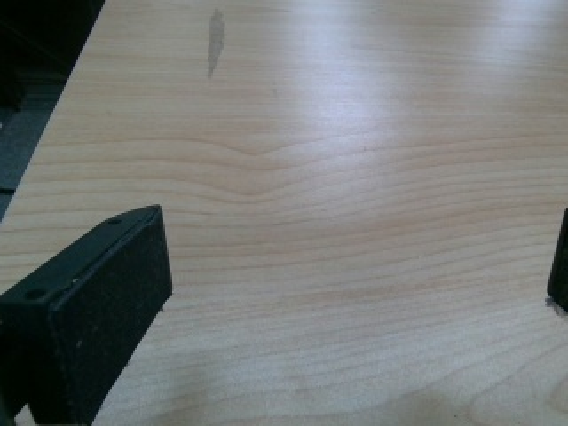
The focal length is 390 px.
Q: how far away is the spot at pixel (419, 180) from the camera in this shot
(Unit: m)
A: 0.168 metres
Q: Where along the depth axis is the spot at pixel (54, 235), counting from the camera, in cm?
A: 14.0 centimetres
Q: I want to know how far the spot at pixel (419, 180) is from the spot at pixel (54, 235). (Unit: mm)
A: 145 millimetres
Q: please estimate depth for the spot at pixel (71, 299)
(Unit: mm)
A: 59 millimetres
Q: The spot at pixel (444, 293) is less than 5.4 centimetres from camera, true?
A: no
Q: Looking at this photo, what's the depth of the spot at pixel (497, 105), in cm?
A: 21.5 centimetres
